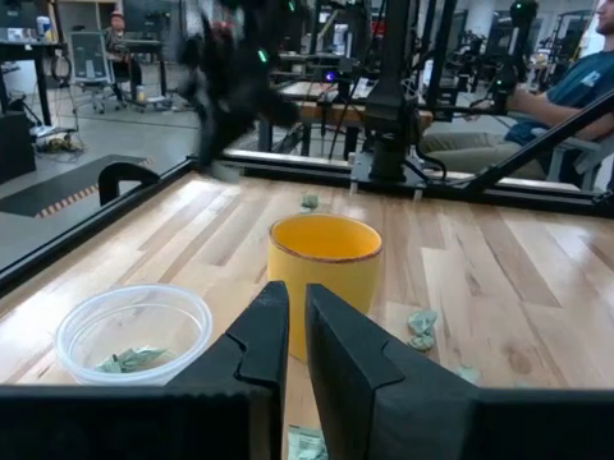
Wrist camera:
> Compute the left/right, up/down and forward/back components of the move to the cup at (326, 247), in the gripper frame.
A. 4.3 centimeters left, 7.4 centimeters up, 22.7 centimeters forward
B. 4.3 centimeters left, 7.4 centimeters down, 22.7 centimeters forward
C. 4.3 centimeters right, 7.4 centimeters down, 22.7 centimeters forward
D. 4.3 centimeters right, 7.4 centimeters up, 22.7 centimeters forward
C.
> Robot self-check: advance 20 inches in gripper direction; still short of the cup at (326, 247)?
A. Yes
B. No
B.
